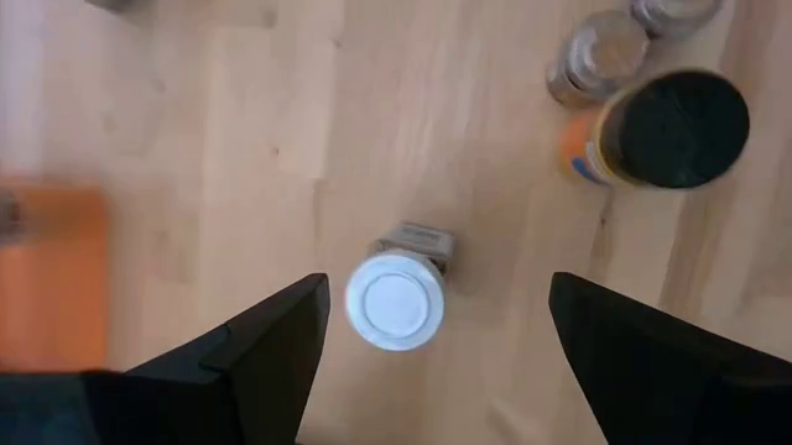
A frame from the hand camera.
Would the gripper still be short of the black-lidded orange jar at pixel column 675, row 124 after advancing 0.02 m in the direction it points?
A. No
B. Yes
B
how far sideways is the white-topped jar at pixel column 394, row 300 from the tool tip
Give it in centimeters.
Left 1.3 cm
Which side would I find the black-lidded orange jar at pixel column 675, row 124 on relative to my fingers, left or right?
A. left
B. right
B
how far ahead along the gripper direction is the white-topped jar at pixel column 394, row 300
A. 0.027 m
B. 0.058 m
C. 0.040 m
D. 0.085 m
B
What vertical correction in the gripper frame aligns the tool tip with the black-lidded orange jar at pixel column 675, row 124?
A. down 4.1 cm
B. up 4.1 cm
B
